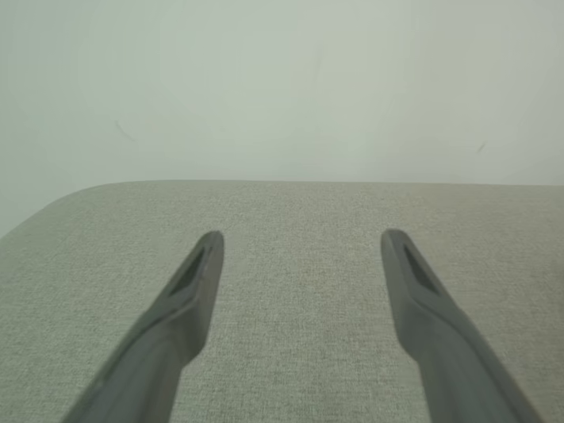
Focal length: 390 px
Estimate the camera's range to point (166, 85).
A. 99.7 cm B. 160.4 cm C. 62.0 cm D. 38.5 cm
C
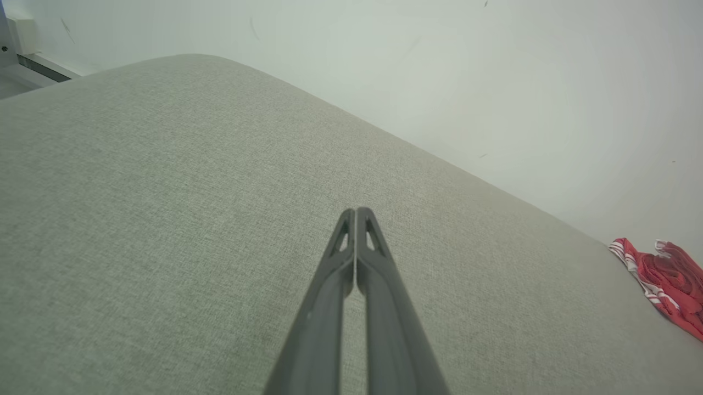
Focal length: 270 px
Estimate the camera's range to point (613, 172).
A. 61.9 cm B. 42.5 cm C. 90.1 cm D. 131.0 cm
A
